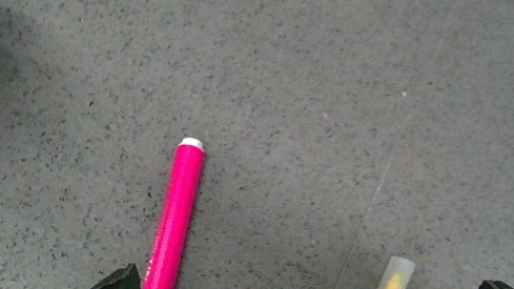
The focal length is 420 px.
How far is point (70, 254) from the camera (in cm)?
20.1
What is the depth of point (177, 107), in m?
0.236
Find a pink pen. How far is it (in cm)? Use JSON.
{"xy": [187, 163], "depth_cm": 21.8}
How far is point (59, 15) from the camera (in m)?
0.227
